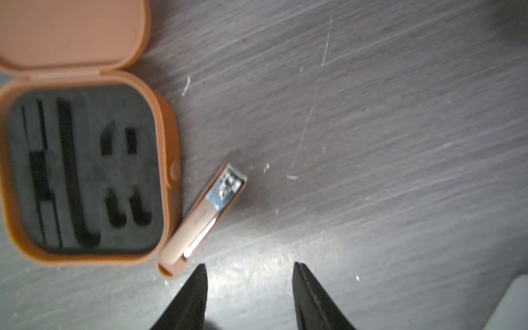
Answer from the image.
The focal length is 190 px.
Shifting the brown-handled clipper which way, right or left in the camera view, would widen the horizontal gap between it and the lid?
right
If a tool sweeps the brown-handled clipper leftward in the camera image, does the brown-handled clipper get closer to the lid?
yes
